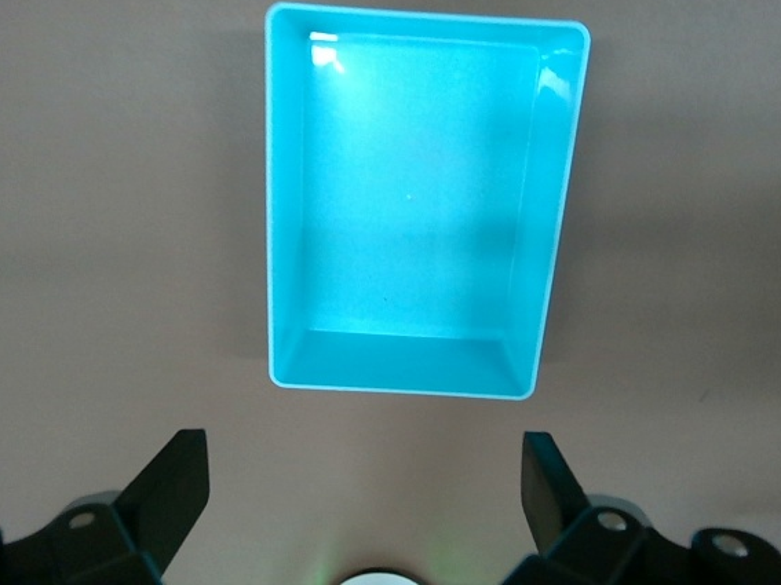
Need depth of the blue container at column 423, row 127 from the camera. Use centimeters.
51.3
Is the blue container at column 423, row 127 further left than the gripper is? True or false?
false
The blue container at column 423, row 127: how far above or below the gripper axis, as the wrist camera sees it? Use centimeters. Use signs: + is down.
-15.9
